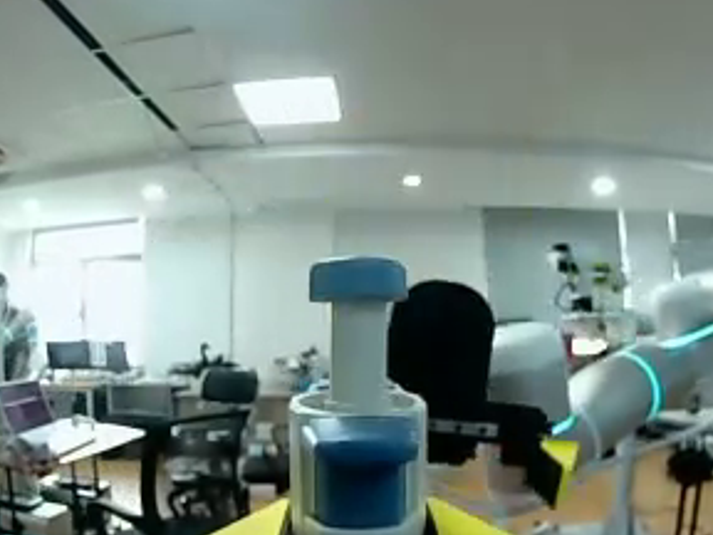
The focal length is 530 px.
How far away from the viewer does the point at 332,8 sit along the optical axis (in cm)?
223.5

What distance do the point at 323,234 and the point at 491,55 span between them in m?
3.066

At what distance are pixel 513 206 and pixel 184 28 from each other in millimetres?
4072

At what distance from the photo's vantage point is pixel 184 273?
17.443ft

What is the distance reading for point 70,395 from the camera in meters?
4.679

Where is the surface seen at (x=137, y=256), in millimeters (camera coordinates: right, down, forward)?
(-2402, -149, 5439)

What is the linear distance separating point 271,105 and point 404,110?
0.890 meters

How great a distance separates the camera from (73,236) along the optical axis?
556.0cm

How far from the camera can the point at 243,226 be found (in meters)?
5.407

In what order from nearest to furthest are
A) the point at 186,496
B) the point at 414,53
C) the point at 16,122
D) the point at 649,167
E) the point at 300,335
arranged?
1. the point at 186,496
2. the point at 414,53
3. the point at 16,122
4. the point at 649,167
5. the point at 300,335

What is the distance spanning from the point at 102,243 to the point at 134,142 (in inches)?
92.65

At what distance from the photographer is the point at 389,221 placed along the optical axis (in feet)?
17.913

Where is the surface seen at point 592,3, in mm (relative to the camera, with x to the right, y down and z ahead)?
(1094, -1252, 2061)

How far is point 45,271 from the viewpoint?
213.84 inches

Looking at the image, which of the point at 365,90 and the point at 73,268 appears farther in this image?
the point at 73,268

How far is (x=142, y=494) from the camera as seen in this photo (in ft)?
4.907

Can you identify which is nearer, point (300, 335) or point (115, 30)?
point (115, 30)

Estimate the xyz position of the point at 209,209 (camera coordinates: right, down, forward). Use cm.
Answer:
(-150.9, -61.1, 525.3)

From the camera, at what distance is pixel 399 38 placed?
2.511 meters

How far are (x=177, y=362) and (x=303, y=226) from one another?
192.0cm

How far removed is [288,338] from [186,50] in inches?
129.56

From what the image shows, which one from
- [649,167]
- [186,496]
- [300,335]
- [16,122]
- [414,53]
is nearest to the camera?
[186,496]
